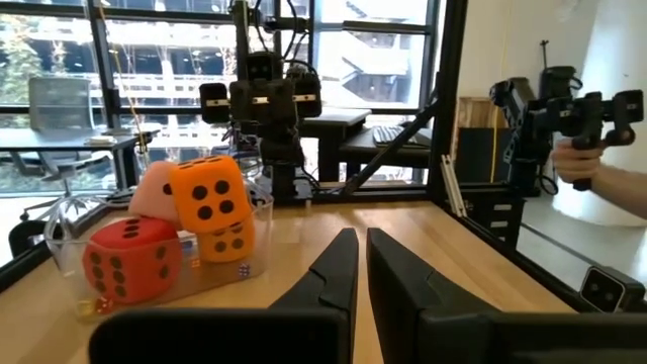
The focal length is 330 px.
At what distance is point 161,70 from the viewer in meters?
2.824

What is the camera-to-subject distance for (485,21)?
8.771ft

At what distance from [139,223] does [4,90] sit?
344.3 centimetres

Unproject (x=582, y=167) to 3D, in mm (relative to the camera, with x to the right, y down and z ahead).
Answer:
(415, -29, 525)

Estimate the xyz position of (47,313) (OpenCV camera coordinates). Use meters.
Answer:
(-0.322, 0.148, 0.373)

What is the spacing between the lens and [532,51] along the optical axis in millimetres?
2777

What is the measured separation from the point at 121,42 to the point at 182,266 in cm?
309.0

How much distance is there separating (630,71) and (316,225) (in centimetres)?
292.5

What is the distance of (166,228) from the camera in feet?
1.367

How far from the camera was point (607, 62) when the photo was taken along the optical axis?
98.29 inches

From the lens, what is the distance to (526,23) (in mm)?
2714

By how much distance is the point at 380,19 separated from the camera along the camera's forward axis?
2.897 meters

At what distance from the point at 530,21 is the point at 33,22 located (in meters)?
4.083

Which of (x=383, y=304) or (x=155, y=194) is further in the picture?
(x=155, y=194)

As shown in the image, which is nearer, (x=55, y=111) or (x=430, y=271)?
(x=430, y=271)

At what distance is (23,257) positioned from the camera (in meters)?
0.467

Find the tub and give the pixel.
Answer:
(64,235)

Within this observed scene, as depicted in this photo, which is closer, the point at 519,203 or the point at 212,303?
the point at 212,303
